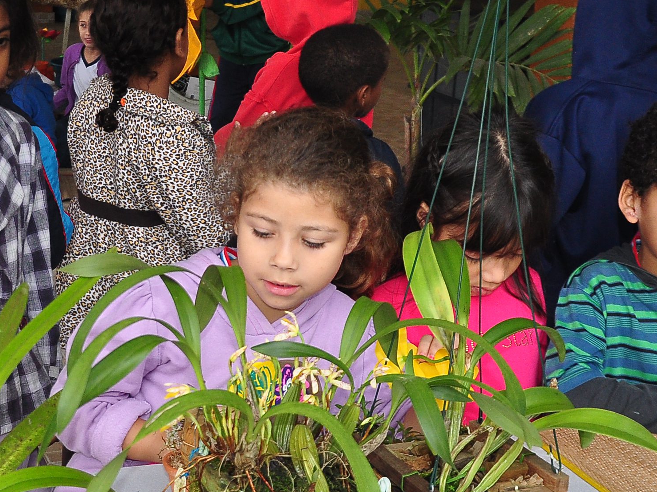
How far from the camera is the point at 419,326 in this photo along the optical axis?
1.43 meters

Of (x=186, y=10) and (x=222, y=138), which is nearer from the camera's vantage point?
(x=186, y=10)

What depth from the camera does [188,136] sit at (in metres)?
2.32

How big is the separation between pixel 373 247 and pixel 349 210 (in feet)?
0.66

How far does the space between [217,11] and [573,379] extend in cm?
394

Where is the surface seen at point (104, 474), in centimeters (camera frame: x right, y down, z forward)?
(-19, 20, 86)

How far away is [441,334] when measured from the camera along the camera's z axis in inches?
47.4

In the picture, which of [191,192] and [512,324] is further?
[191,192]

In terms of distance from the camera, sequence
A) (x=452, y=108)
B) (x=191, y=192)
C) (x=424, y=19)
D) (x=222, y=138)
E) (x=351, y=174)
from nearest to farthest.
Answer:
(x=351, y=174) < (x=191, y=192) < (x=222, y=138) < (x=424, y=19) < (x=452, y=108)

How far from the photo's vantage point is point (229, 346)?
1.45m

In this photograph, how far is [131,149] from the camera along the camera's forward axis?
7.51ft

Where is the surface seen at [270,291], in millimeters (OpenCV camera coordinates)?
(-83, 64, 1445)

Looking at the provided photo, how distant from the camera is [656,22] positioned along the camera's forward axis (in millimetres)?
2279

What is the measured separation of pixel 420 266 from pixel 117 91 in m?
1.36

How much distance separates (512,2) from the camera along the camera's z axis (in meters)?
4.63

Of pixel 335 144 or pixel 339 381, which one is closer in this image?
pixel 339 381

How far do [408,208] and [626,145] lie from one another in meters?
0.40

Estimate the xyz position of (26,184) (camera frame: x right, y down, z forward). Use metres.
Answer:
(-0.53, -0.11, 1.73)

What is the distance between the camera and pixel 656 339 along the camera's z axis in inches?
68.6

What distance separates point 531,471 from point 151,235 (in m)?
1.32

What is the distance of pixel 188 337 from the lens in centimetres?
106

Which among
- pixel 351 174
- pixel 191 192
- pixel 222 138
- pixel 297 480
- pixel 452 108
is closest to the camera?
pixel 297 480

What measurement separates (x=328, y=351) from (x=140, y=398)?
29cm
